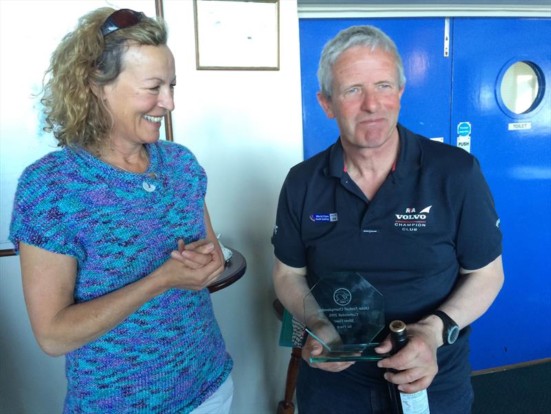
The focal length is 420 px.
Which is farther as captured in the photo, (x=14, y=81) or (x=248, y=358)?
(x=248, y=358)

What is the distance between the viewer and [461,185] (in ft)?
3.63

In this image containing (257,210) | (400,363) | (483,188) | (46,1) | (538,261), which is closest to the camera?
(400,363)

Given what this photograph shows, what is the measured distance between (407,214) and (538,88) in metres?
2.03

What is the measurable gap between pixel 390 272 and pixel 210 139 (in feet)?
3.98

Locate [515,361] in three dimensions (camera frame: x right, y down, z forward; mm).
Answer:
(1621, 1039, 2844)

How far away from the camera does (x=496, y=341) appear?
9.07 feet

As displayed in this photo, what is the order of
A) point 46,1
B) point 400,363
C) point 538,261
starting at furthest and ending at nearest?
point 538,261 → point 46,1 → point 400,363

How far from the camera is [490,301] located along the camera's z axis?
1.14 metres

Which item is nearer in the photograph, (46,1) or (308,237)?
(308,237)

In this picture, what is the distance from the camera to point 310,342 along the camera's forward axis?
1047 millimetres

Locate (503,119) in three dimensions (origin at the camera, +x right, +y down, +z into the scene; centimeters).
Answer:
(137, -53, 253)

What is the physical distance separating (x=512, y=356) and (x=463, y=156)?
2283mm

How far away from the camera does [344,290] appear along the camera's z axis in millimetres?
1021

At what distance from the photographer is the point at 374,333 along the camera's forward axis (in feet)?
3.30

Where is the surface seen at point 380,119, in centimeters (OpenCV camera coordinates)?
(29, -24, 114)

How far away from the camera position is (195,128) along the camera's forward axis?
6.62ft

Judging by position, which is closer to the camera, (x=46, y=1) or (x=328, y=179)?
(x=328, y=179)

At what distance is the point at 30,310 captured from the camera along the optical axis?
34.5 inches

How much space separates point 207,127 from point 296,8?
71 cm

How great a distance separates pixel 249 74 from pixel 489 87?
1460 millimetres

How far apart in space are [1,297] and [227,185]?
3.76 feet

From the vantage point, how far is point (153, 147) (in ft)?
3.77
